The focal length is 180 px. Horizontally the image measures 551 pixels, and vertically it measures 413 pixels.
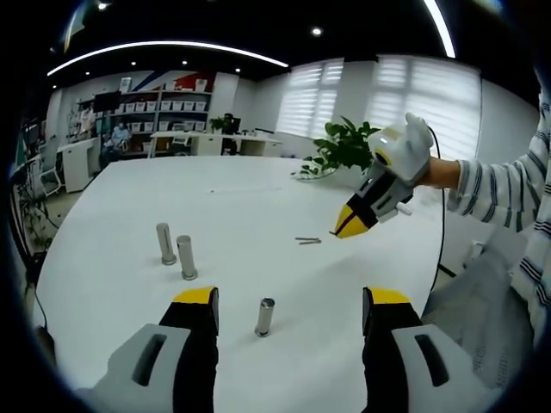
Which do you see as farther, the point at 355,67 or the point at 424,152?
the point at 355,67

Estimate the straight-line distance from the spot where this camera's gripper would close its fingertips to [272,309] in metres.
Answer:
0.055

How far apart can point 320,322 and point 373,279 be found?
5.98 inches

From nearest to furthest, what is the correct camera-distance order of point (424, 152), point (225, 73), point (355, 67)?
point (424, 152)
point (355, 67)
point (225, 73)

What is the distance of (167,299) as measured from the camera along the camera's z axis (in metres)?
0.176

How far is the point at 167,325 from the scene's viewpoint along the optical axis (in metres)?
0.053

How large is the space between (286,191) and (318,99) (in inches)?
128.83

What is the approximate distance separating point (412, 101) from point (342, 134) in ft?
6.678

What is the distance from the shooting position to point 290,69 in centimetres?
359.0

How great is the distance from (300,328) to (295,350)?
34mm

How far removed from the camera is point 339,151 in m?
0.818

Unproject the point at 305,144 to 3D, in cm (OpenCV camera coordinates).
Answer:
(34.0, -130.3, 347.3)

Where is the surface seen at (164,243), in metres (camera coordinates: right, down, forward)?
(-0.181, 0.048, 0.218)

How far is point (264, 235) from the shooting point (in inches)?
14.56

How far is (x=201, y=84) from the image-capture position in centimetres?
372.6

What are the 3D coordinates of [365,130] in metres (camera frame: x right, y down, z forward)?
(0.396, -0.409, 0.812)

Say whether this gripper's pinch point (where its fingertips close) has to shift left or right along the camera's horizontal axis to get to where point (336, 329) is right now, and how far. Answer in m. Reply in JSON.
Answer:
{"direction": "right", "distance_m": 0.059}

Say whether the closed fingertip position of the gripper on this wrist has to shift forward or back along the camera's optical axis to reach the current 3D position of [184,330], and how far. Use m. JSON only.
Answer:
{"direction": "back", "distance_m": 0.062}

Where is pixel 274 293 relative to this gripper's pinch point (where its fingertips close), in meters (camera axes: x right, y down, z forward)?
(-0.023, 0.059, 0.122)

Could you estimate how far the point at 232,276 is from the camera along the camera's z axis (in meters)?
0.250

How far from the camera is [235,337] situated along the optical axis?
0.533 ft

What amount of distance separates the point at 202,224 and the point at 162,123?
5022mm

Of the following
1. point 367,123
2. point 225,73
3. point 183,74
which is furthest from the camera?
point 225,73

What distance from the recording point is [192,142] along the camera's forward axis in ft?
10.408

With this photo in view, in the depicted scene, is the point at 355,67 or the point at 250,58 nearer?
the point at 355,67

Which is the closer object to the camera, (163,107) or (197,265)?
(197,265)

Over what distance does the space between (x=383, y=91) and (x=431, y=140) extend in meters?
2.871
